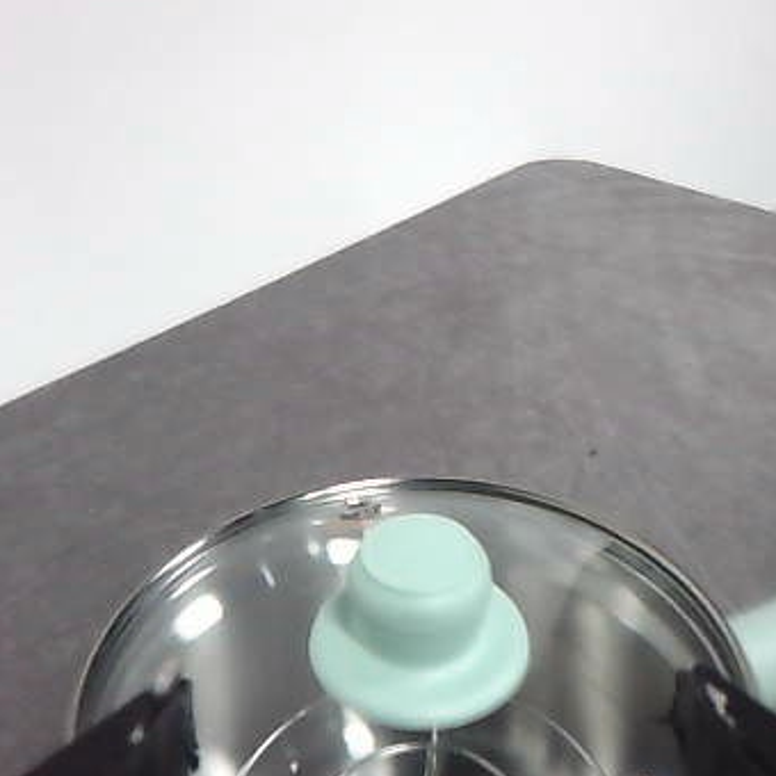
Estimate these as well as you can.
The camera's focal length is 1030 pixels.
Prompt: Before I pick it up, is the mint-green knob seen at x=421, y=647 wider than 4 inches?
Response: no

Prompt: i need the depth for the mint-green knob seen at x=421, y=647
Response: 8.6 inches

